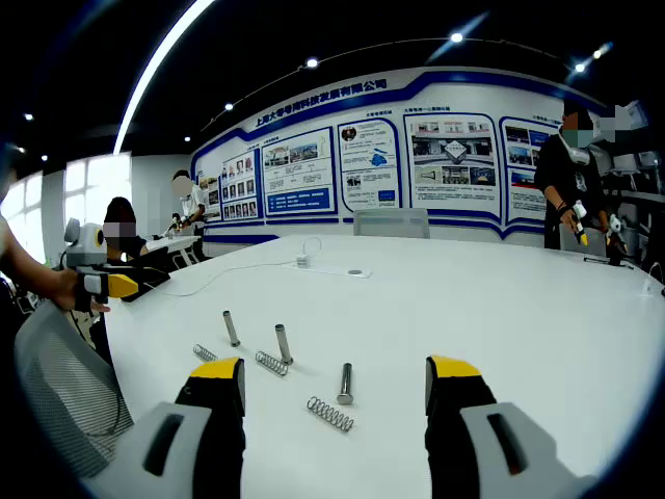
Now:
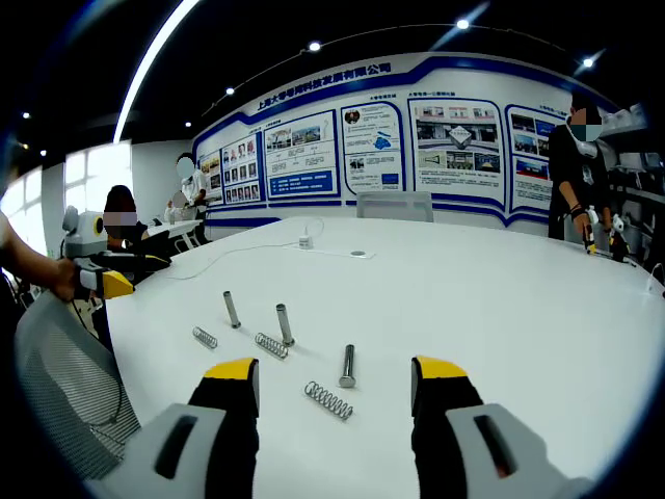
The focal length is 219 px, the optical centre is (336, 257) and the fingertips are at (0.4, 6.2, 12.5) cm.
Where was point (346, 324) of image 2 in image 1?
[344, 343]
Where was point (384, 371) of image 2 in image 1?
[384, 386]
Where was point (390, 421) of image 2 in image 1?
[389, 433]
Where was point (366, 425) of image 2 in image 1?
[367, 437]
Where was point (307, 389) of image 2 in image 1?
[309, 404]
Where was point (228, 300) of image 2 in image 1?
[227, 320]
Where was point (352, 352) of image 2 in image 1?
[350, 371]
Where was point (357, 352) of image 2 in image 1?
[354, 371]
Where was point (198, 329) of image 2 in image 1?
[199, 346]
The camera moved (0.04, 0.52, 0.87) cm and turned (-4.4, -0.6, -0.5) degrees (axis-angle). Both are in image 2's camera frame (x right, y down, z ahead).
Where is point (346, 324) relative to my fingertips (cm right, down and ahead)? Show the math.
In image 1: (344, 343)
Lens distortion: small
Without the rotation = (344, 343) rotated by (4.4, 0.6, 0.5) degrees = (345, 324)
Shift in x = 345 − 346 = -1 px, too small to triangulate
Depth ≈ 30.2 cm
Right of the camera ≈ 1.4 cm
Down from the camera ≈ 9.6 cm
Offset = (right, down, depth) − fingertips = (1.4, 9.6, 30.2) − (0.4, 6.2, 12.5) = (1.0, 3.4, 17.7) cm
If I closed now, would that point be between the fingertips? no
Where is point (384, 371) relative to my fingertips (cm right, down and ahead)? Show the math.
In image 1: (384, 386)
Lens distortion: too large to triangulate
Depth ≈ 21.1 cm
Right of the camera ≈ 5.3 cm
Down from the camera ≈ 12.4 cm
Offset = (right, down, depth) − fingertips = (5.3, 12.4, 21.1) − (0.4, 6.2, 12.5) = (4.9, 6.2, 8.6) cm
If I closed now, would that point be between the fingertips? no
